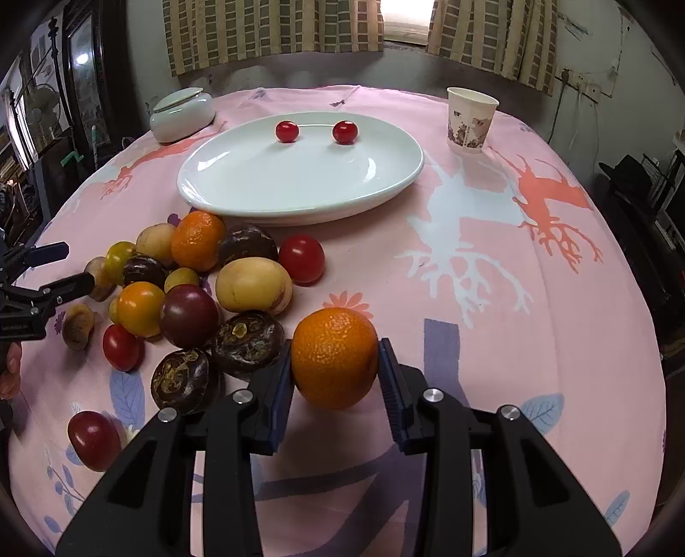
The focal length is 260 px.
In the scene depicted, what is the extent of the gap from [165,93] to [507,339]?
160.0 cm

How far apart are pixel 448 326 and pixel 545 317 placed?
82 millimetres

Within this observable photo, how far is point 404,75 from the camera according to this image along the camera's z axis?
2.426 ft

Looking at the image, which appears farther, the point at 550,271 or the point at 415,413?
the point at 550,271

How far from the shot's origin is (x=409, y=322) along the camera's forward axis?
0.520 feet

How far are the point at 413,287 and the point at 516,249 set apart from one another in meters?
0.11

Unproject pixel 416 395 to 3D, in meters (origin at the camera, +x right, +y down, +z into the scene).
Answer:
(0.025, 0.038, 0.077)

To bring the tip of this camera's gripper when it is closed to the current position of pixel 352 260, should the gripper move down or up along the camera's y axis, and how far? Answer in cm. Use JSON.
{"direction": "up", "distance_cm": 5.1}

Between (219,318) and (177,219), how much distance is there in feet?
0.48

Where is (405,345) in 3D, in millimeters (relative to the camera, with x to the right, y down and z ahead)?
(40, 39, 150)

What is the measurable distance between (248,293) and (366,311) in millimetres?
73

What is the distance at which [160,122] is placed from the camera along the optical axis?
1.112 ft

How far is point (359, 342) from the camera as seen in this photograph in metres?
0.10

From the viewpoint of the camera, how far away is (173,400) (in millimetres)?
106

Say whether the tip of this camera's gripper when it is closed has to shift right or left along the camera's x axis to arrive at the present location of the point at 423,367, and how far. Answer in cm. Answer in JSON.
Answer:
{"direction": "right", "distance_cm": 4.8}

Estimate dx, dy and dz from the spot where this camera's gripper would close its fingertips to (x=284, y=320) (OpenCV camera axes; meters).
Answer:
(-0.035, -0.011, 0.033)

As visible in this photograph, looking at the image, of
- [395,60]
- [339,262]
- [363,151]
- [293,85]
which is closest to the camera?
[339,262]

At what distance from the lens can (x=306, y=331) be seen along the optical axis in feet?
0.35

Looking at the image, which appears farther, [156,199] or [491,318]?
[156,199]

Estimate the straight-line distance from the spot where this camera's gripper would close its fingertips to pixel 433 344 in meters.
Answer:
0.06

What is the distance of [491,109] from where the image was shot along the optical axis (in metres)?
0.24

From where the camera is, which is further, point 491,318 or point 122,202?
point 122,202

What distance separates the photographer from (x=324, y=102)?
41.7cm

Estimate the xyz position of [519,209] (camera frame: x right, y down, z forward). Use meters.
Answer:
(0.187, -0.073, 0.220)

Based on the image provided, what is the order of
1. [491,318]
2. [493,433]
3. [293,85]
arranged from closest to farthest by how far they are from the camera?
[493,433], [491,318], [293,85]

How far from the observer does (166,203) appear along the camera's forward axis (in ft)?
0.81

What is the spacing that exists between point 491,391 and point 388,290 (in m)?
0.09
